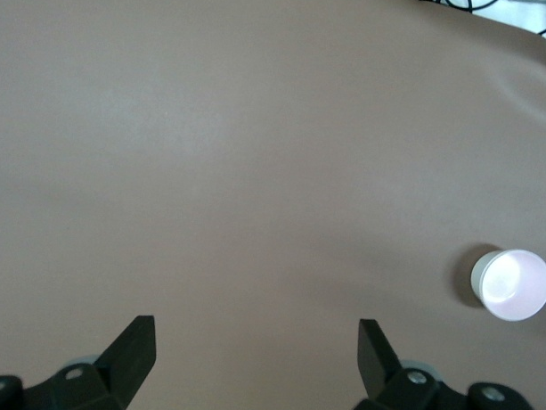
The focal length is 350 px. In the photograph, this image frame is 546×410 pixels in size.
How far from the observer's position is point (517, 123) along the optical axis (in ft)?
1.927

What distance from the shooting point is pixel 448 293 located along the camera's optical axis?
0.603 meters

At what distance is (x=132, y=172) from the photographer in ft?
1.883

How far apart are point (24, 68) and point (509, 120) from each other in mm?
813

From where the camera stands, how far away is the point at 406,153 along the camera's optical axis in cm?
58.6

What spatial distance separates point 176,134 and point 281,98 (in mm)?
182

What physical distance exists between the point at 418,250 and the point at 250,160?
0.330 meters

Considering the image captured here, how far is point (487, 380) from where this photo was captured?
0.610 metres

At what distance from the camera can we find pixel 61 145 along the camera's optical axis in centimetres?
56.8

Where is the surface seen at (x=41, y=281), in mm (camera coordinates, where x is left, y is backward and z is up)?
(389, -581, -128)

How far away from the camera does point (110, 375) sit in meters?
0.114

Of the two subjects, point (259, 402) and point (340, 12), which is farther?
point (259, 402)

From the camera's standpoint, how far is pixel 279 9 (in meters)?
0.563

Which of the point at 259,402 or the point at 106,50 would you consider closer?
the point at 106,50

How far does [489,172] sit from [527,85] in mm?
161

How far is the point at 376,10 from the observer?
1.862 ft

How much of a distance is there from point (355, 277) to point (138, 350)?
0.507 metres

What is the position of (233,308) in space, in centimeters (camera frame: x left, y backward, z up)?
(6.7, -59.3, -17.9)

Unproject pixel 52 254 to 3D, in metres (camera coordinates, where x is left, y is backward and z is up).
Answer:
(0.368, -0.579, -0.083)

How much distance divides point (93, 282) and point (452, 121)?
0.669m
